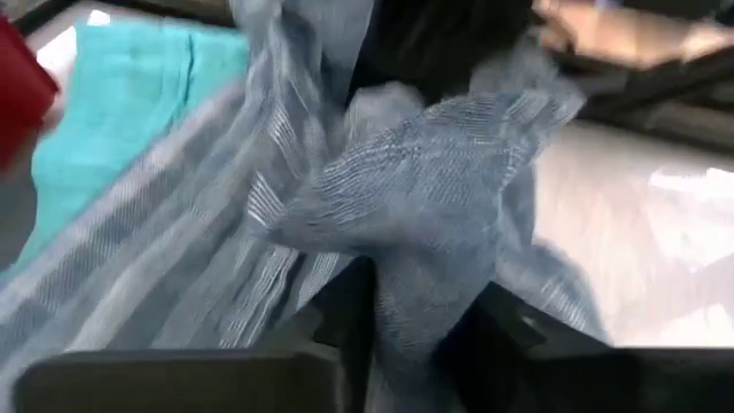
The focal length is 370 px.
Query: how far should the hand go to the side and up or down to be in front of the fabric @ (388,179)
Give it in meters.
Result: 0.006 metres left, then 0.035 metres up.
